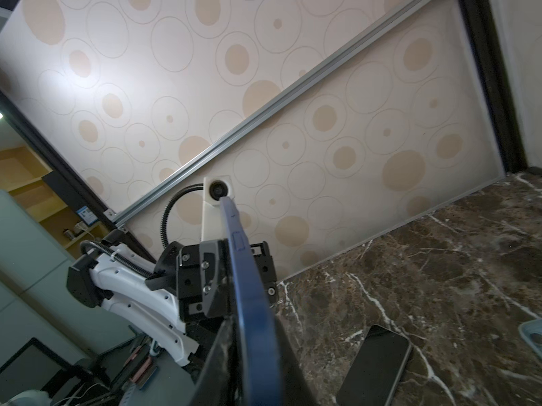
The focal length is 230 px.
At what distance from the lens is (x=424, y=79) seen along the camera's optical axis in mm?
544

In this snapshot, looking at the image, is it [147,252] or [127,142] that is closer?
[127,142]

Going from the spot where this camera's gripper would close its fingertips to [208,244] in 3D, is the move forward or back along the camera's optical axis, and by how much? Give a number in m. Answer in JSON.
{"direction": "forward", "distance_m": 0.107}

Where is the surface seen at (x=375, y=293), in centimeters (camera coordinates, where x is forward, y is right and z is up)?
(51.1, 22.2, -18.3)

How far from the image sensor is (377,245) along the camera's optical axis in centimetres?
61.3

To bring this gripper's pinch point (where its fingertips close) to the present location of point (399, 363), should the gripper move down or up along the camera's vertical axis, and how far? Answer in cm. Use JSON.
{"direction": "down", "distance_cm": 19.4}

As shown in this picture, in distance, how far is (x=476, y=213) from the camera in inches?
20.85

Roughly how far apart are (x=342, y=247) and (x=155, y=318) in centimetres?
54.5

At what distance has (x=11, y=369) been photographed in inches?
37.07

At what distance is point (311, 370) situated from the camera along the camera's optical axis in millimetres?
454

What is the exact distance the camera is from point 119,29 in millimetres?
505

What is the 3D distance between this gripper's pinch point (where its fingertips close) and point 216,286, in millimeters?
90

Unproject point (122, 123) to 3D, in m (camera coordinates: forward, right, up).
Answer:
(0.590, -0.409, 0.204)

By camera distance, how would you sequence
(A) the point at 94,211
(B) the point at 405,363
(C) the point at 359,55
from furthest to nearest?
(A) the point at 94,211 → (C) the point at 359,55 → (B) the point at 405,363

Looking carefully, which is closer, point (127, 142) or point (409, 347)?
point (409, 347)

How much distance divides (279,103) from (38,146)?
0.688 metres

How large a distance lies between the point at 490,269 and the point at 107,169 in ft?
3.030

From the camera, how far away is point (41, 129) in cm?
60.1

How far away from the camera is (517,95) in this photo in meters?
0.517

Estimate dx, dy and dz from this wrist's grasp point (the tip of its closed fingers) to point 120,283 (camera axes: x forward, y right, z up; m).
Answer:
(0.251, -0.232, -0.070)

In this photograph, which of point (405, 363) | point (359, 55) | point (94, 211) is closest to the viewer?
point (405, 363)

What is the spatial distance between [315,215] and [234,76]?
1.362ft

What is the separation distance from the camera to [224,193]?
0.252 m

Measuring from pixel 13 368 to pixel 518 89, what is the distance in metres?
1.968

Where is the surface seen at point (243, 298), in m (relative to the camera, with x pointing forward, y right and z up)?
(0.075, -0.010, -0.030)

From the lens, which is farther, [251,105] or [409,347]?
[251,105]

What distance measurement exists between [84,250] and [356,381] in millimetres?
512
